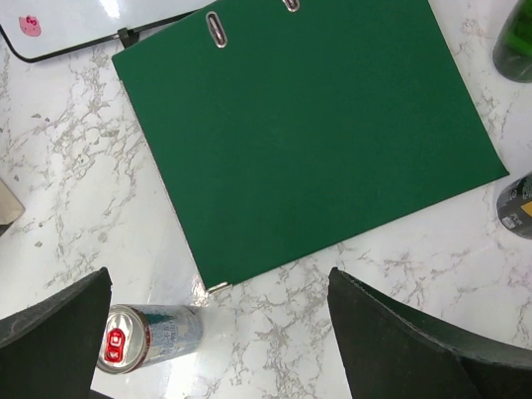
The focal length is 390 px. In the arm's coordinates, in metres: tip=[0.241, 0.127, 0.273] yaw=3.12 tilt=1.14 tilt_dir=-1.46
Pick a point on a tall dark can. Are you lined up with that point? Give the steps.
Tall dark can: at (519, 200)
Spot straight below the gripper: (292, 308)
Gap right in the picture ≈ 0.195 m
Gap up in the picture ≈ 0.080 m
Picture right, in the arm's axes = (cos(yaw), sin(yaw)) = (cos(3.12), sin(3.12)) = (-1.000, 0.022)
Picture up, in the arm's axes = (-sin(yaw), cos(yaw)) = (-0.022, -1.000)
Move = gap right × picture right + gap up × picture up = 0.195 × (-1.000, 0.022) + 0.080 × (-0.022, -1.000) = (-0.197, -0.076) m
Target = tip + move = (0.241, 0.127) + (-0.197, -0.076) = (0.044, 0.051) m
Distance to move = √((-0.197)² + (-0.076)²) = 0.211 m
Lined up (within 0.02 m)? 0.211 ≥ 0.02, so no
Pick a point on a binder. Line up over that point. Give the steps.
Binder: at (307, 116)
Spot straight below the gripper: (292, 308)
Gap right in the picture ≈ 0.029 m
Gap up in the picture ≈ 0.189 m
Picture right, in the arm's axes = (cos(yaw), sin(yaw)) = (cos(3.12), sin(3.12)) = (-1.000, 0.022)
Picture up, in the arm's axes = (-sin(yaw), cos(yaw)) = (-0.022, -1.000)
Move = gap right × picture right + gap up × picture up = 0.029 × (-1.000, 0.022) + 0.189 × (-0.022, -1.000) = (-0.033, -0.188) m
Target = tip + move = (0.241, 0.127) + (-0.033, -0.188) = (0.208, -0.061) m
Distance to move = √((-0.033)² + (-0.188)²) = 0.191 m
Lined up before the move (within 0.02 m)? 0.191 ≥ 0.02, so no
